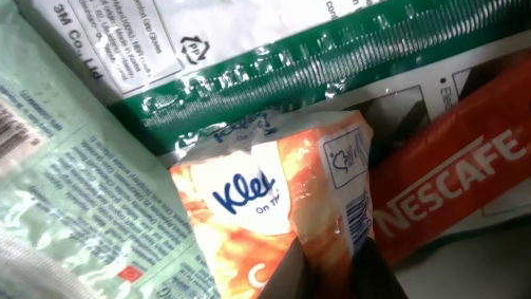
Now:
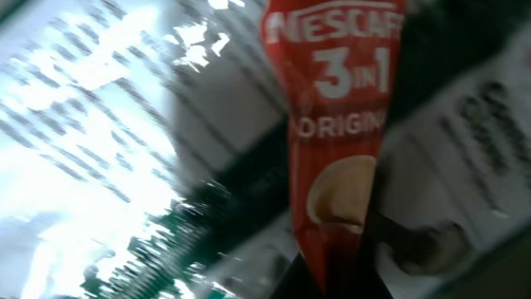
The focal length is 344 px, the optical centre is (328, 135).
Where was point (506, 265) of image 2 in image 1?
out of view
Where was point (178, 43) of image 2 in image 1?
out of view
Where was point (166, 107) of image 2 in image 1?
out of view
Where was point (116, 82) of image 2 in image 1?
out of view
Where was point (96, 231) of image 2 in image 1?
[293, 7]
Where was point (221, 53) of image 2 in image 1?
out of view
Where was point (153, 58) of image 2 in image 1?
out of view
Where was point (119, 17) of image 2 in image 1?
out of view
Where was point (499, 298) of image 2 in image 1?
out of view
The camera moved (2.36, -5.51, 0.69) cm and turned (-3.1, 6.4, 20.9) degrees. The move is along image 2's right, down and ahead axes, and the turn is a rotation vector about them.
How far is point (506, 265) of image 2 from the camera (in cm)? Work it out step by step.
Same point in image 1: out of view, so can't triangulate
Depth by eye ≈ 11.3 cm
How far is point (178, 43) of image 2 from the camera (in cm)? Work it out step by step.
Same point in image 1: out of view, so can't triangulate
Depth by eye ≈ 7.2 cm
